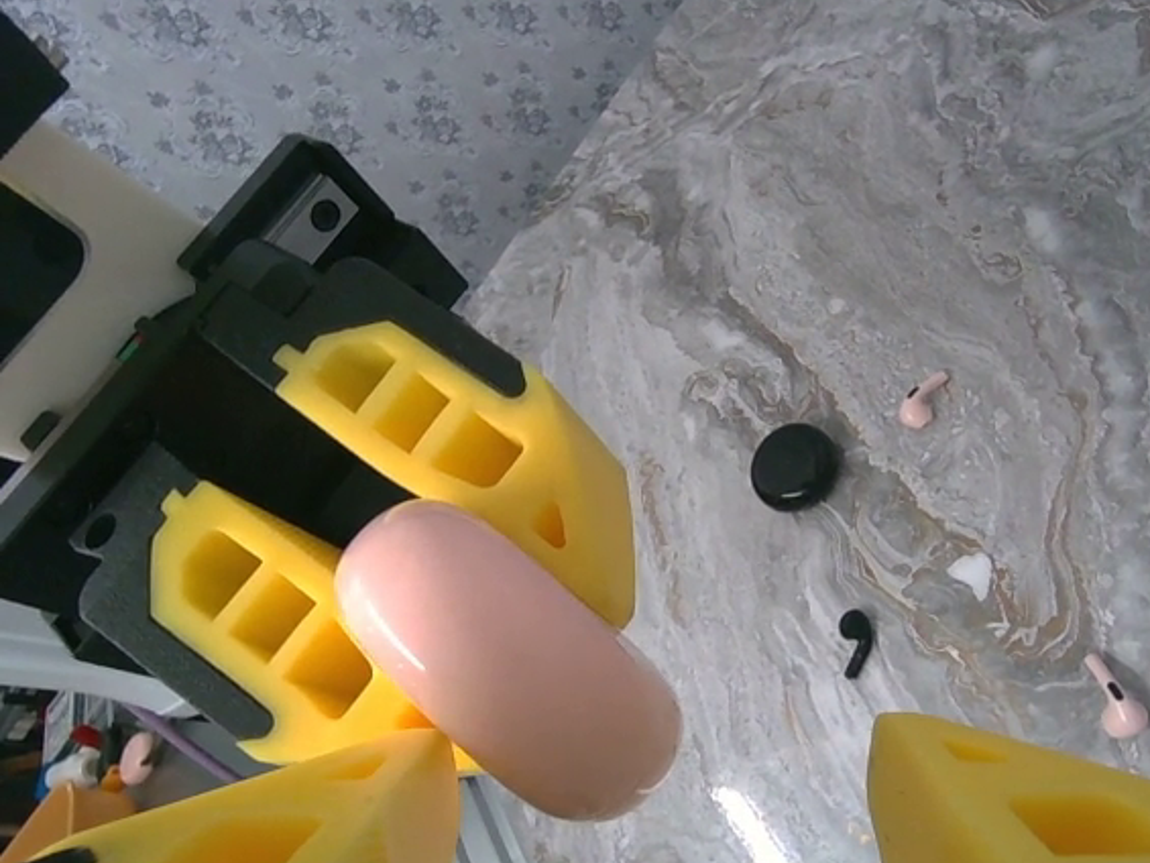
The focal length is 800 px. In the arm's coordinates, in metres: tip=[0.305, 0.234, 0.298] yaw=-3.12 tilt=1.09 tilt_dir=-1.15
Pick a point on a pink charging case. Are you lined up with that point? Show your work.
Pink charging case: at (507, 658)
Going straight down, the gripper lands at: (663, 755)
Gap right in the picture: about -0.010 m
Gap up in the picture: about 0.010 m
Picture right, in the arm's axes = (cos(yaw), sin(yaw)) = (cos(-3.12), sin(-3.12)) = (-1.000, -0.022)
Picture up, in the arm's axes = (-sin(yaw), cos(yaw)) = (0.022, -1.000)
Move = gap right * picture right + gap up * picture up = -0.010 * (-1.000, -0.022) + 0.010 * (0.022, -1.000) = (0.010, -0.010) m
New position = tip + move = (0.305, 0.234) + (0.010, -0.010) = (0.315, 0.224) m
Distance to move = sqrt(0.010^2 + (-0.010)^2) = 0.014 m
Lined up (within 0.02 m)? 0.014 < 0.02, so yes
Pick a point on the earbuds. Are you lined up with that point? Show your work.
Earbuds: at (923, 397)
Going straight down, the gripper lands at: (663, 755)
Gap right in the picture: about -0.033 m (as if seen from straight overhead; perspective puts the point's pixel right of the landing spot)
Gap up in the picture: about 0.206 m
Picture right, in the arm's axes = (cos(yaw), sin(yaw)) = (cos(-3.12), sin(-3.12)) = (-1.000, -0.022)
Picture up, in the arm's axes = (-sin(yaw), cos(yaw)) = (0.022, -1.000)
Move = gap right * picture right + gap up * picture up = -0.033 * (-1.000, -0.022) + 0.206 * (0.022, -1.000) = (0.038, -0.205) m
New position = tip + move = (0.305, 0.234) + (0.038, -0.205) = (0.343, 0.029) m
Distance to move = sqrt(0.038^2 + (-0.205)^2) = 0.208 m
Lined up (within 0.02 m)? 0.208 >= 0.02, so no
